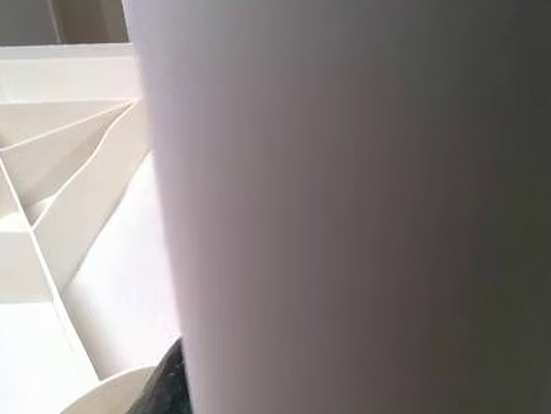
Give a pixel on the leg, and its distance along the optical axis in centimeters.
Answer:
(433, 245), 4.5 centimeters

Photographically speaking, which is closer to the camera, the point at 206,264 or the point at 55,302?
the point at 206,264

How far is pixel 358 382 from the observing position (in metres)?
0.051

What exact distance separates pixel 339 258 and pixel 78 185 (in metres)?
0.275

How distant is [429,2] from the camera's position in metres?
0.040

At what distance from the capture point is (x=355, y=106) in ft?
0.141

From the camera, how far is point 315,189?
1.81 inches

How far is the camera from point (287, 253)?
0.159 feet

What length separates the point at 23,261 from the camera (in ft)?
0.789

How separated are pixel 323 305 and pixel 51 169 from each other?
32.3cm

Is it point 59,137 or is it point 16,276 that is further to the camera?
point 59,137

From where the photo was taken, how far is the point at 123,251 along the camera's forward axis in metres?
0.264

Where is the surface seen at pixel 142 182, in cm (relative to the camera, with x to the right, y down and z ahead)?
(-7.4, -1.3, 33.5)

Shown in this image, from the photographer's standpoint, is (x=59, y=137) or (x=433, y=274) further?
(x=59, y=137)

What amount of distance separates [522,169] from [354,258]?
0.048 feet

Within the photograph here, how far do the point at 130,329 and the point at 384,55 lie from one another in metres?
0.185

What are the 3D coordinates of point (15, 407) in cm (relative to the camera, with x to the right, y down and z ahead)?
(-8.4, 6.5, 18.9)

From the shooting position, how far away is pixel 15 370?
0.682 ft
